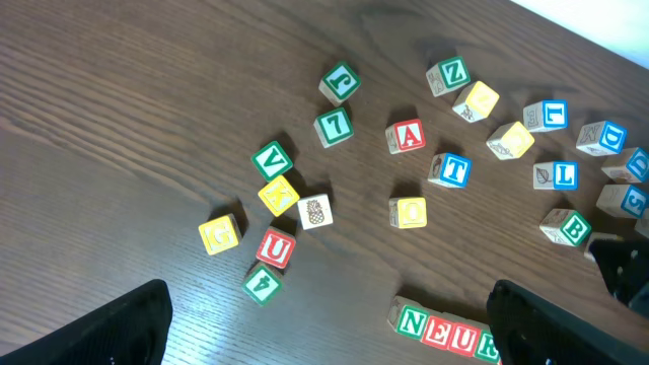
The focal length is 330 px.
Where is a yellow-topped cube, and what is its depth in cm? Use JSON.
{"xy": [479, 97], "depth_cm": 35.0}
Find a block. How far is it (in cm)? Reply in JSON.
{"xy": [602, 135], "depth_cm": 36.7}
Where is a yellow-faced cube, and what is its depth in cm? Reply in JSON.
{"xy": [278, 194], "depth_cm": 32.0}
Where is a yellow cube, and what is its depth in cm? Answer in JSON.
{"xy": [219, 231], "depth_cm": 31.2}
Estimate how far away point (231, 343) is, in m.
0.34
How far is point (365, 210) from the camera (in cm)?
36.2
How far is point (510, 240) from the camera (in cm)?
38.4
